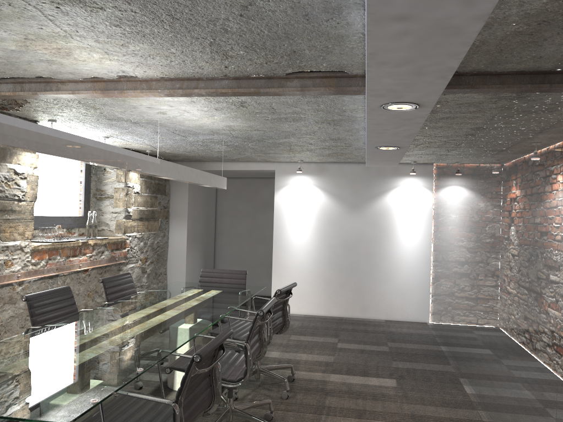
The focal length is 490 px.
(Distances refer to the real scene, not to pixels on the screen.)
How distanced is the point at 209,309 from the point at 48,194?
2641mm

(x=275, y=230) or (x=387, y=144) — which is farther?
(x=275, y=230)

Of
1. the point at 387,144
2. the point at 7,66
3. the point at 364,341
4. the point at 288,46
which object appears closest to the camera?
the point at 288,46

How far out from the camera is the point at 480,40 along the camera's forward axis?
204 cm

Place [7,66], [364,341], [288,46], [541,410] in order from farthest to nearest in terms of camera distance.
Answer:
[364,341] > [7,66] > [541,410] > [288,46]

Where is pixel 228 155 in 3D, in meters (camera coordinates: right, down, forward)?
(-0.69, -0.72, 6.39)

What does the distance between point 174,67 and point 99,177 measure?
12.5 feet

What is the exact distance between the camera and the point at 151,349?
7.95 ft

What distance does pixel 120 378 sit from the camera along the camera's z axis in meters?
2.00

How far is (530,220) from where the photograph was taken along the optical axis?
2666 millimetres

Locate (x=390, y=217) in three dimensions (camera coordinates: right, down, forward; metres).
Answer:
(1.50, 0.09, 6.71)

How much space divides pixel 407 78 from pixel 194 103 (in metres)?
1.70

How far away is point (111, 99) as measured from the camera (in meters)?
3.36

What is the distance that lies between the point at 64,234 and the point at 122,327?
2922 mm

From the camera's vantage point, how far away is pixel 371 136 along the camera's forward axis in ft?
12.2

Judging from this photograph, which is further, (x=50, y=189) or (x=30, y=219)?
(x=50, y=189)

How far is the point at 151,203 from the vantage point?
662 cm

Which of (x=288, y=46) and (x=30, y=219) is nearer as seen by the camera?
(x=288, y=46)

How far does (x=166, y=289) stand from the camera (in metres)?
4.33

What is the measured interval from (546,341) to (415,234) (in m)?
4.32

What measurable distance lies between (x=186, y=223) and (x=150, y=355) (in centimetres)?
496

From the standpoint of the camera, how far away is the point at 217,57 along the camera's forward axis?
2369 mm

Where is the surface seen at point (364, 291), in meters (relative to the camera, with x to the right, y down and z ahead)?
(1.15, 1.11, 6.75)
